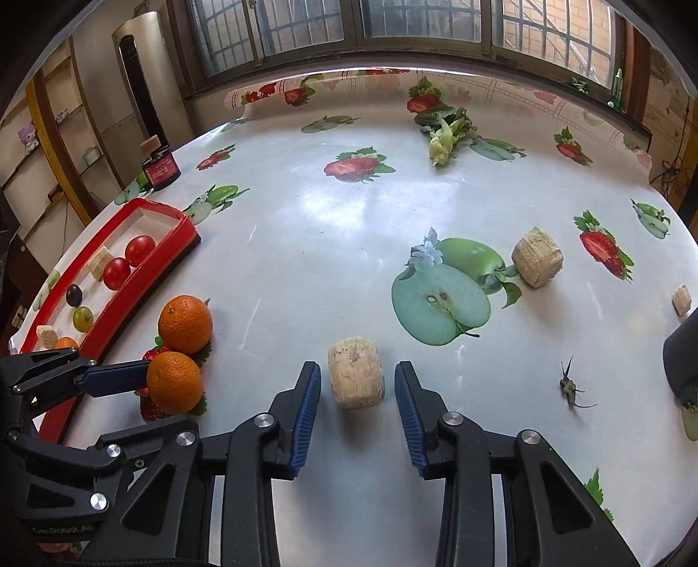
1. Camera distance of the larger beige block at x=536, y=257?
131 millimetres.
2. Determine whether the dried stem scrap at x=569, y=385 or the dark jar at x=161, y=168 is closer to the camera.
The dried stem scrap.
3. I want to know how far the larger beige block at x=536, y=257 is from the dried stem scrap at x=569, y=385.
77 millimetres.
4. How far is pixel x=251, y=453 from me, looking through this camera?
62 millimetres.
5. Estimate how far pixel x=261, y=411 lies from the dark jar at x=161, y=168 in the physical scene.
414 millimetres.
